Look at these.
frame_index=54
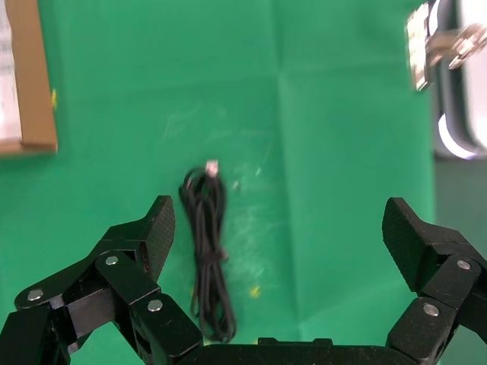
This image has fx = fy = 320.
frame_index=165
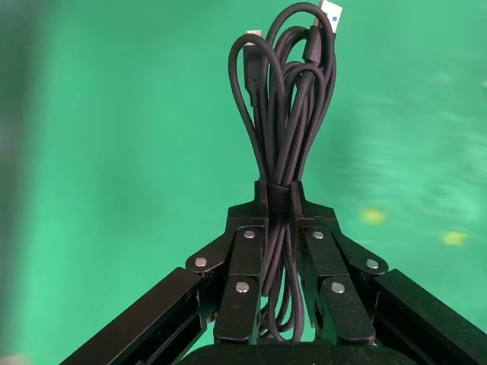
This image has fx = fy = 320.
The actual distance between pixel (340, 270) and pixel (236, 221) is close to 0.05 m.
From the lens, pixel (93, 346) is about 0.08 m away.
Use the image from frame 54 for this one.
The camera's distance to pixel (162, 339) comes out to 0.08 m.
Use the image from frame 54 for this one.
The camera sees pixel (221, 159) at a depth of 0.33 m.
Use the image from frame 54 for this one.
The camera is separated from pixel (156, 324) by 0.08 m.
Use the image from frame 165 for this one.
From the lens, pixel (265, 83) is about 0.15 m away.
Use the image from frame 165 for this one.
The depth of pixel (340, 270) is 0.10 m.
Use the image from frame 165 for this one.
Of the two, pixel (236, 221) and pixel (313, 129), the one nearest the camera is pixel (236, 221).
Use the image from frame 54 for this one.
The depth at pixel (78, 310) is 0.10 m.
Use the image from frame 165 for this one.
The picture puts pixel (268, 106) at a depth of 0.15 m.
